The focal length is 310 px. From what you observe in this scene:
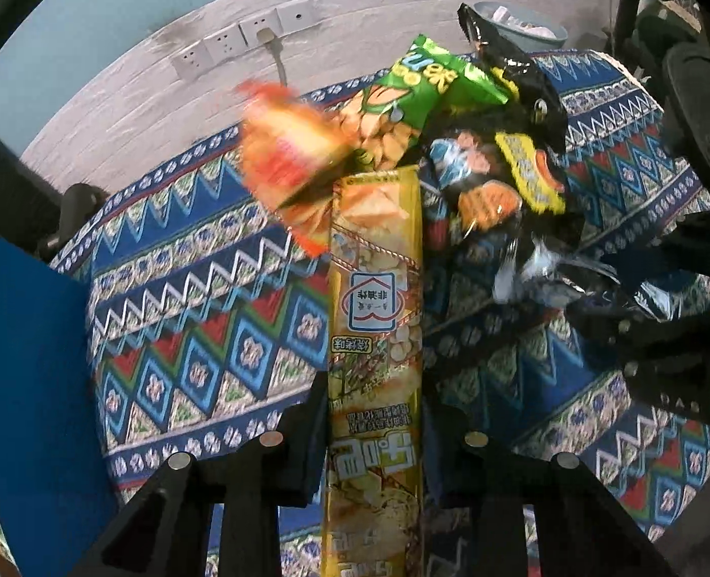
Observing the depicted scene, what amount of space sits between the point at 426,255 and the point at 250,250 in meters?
0.109

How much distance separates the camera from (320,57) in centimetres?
61.1

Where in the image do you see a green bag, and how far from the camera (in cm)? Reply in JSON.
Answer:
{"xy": [424, 85], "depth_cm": 14.5}

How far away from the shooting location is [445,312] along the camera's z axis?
0.547 ft

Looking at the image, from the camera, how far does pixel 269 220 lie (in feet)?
0.638

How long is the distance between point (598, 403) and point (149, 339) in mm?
276

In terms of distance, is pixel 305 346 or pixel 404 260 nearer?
pixel 404 260

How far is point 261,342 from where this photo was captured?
0.168 meters

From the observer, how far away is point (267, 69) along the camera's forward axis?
0.595 m

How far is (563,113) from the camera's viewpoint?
131 millimetres

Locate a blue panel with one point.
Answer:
(29, 389)

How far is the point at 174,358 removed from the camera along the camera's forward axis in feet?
0.534

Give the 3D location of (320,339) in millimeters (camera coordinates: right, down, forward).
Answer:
(-19, 28, 167)

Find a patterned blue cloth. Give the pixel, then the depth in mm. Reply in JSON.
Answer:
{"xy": [196, 323], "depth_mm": 172}

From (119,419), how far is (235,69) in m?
0.741

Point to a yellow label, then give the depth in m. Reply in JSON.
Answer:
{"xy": [520, 171], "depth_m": 0.155}

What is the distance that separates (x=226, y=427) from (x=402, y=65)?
22.9 centimetres

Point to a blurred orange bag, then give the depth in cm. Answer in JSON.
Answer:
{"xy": [292, 156], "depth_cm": 13.5}

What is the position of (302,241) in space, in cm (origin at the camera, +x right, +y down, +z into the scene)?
(-3.1, -2.8, 18.3)

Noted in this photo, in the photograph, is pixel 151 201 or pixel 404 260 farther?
pixel 151 201

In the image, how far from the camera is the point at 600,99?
7.60 inches

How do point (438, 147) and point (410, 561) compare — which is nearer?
point (410, 561)

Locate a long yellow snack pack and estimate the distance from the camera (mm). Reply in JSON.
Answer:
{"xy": [376, 364], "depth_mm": 105}
